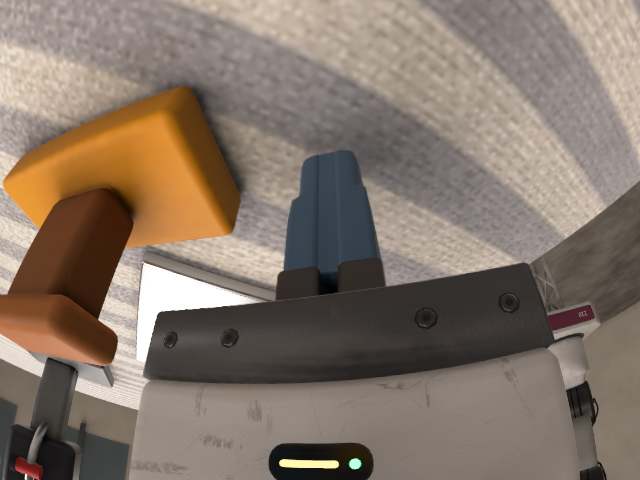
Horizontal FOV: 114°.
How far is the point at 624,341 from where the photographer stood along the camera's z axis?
7.821ft

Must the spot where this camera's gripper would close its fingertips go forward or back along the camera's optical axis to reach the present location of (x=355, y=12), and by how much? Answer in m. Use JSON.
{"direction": "back", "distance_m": 0.035}

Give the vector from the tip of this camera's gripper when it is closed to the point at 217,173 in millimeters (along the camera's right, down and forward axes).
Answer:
(-52, -8, 5)

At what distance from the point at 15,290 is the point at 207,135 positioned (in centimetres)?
10.6

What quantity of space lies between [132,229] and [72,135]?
0.06 metres

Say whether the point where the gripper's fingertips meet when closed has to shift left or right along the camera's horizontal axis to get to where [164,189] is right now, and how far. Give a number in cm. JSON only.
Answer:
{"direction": "left", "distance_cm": 7.3}

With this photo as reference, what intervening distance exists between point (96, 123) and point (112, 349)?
9.6 centimetres

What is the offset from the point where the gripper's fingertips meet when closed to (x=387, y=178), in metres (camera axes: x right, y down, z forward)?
(0.026, -0.010, 0.027)

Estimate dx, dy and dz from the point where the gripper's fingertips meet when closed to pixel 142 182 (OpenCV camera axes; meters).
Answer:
(-0.082, -0.003, -0.010)

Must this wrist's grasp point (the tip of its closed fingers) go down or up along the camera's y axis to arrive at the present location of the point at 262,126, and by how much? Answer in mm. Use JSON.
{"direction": "up", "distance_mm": 29}

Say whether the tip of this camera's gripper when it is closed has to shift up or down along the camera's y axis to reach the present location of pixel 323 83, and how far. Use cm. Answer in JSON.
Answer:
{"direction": "up", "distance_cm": 4.1}

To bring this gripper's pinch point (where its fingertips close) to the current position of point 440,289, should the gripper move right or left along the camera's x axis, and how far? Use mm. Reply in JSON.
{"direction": "right", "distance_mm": 18}

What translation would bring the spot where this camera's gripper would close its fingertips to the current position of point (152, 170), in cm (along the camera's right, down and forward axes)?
(-7.5, -0.7, -1.4)

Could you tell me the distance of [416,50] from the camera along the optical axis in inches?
4.11

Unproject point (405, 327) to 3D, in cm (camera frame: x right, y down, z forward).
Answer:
(1.7, 1.7, 6.1)

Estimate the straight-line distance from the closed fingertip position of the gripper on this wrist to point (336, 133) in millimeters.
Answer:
27

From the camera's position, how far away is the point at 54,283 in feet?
0.28

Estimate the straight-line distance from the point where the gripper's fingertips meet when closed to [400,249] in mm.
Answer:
89

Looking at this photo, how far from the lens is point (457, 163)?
0.15 m

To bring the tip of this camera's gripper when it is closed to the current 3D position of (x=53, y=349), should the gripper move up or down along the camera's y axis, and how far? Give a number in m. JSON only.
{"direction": "down", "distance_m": 0.061}
